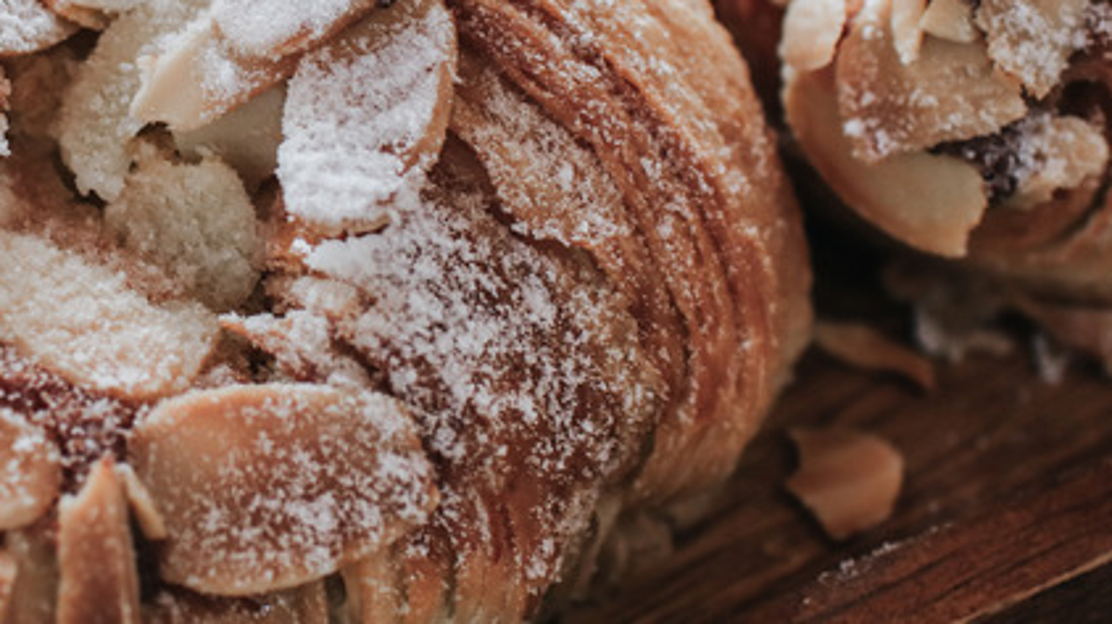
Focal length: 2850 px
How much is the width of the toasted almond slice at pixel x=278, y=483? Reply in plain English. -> Just about 0.014 m.
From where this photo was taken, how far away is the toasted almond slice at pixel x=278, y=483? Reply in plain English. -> The toasted almond slice at pixel x=278, y=483 sits about 0.190 m away.
